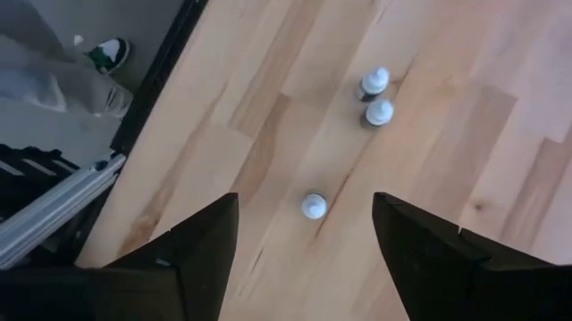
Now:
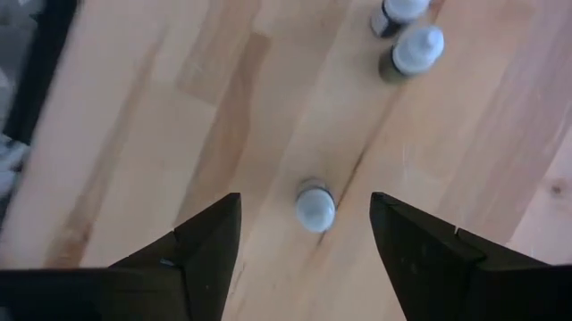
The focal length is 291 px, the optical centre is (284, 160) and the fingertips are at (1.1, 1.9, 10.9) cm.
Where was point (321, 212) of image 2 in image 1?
[319, 211]
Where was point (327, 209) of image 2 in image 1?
[323, 209]
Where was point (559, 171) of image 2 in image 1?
[480, 194]
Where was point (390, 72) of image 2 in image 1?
[366, 123]
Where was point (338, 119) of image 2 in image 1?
[332, 151]
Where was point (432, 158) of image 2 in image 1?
[394, 181]
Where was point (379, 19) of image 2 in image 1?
[359, 91]
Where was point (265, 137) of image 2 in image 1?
[284, 161]
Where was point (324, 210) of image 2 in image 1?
[321, 210]
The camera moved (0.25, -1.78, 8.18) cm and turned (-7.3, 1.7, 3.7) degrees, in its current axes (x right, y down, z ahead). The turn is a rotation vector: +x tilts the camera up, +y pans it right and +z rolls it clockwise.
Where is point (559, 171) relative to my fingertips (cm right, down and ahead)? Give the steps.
Match in image 1: (480, 194)
Lens distortion: small
With the camera's turn undone = (480, 194) rotated by (7.3, -1.7, -3.7) degrees = (468, 144)
Parallax in x = 468 - 559 = -91 px
Pixels from centre = 468 - 284 = 184 px
Depth = (focal length * move right - pixels from centre * move ahead) / parallax = (291 * 0.25 - 184 * 8.18) / (-91) = (72.75 - 1505.12) / (-91) = -1432.37 / (-91) = 15.7 cm
Right of the camera ~ 15.1 cm
Down from the camera ~ 0.6 cm
From the fingertips = (right, down, depth) - fingertips = (15.1, 0.6, 15.7) - (1.1, 1.9, 10.9) = (14.0, -1.3, 4.8) cm
Between the fingers? no
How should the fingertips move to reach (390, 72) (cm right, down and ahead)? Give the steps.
Match in image 1: (366, 123)
Lens distortion: small
With the camera's turn undone = (366, 123) rotated by (7.3, -1.7, -3.7) degrees = (355, 80)
Parallax in x = 355 - 390 = -35 px
Pixels from centre = 355 - 284 = 71 px
Depth = (focal length * move right - pixels from centre * move ahead) / parallax = (291 * 0.25 - 71 * 8.18) / (-35) = (72.75 - 580.78) / (-35) = -508.03 / (-35) = 14.5 cm
Right of the camera = (x - centre x) * depth / focal length = (390 - 284) * 14.5 / 291 = 5.3 cm
Down from the camera = (y - centre y) * depth / focal length = (72 - 160) * 14.5 / 291 = -4.4 cm
From the fingertips = (right, down, depth) - fingertips = (5.3, -4.4, 14.5) - (1.1, 1.9, 10.9) = (4.2, -6.3, 3.6) cm
Between the fingers? no
